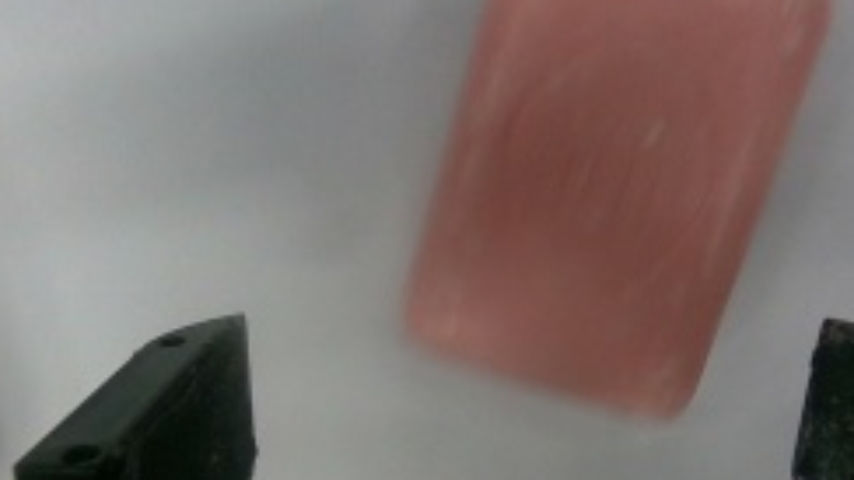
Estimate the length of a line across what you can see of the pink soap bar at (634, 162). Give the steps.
True size ≈ 5.0 cm
Edges: (459, 112), (765, 200)
Size in pixels = √((765 - 459)² + (200 - 112)²) = 318 px
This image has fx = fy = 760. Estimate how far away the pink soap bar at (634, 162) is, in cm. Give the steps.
Distance = focal length · true size / size in pixels = 760 · 5.0 / 318 = 11.9 cm
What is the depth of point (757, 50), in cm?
11.3
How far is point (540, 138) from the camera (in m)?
0.120
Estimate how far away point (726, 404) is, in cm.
15.4
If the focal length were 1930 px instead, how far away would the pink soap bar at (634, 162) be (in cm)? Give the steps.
Distance = focal length · true size / size in pixels = 1930 · 5.0 / 318 = 30.3 cm
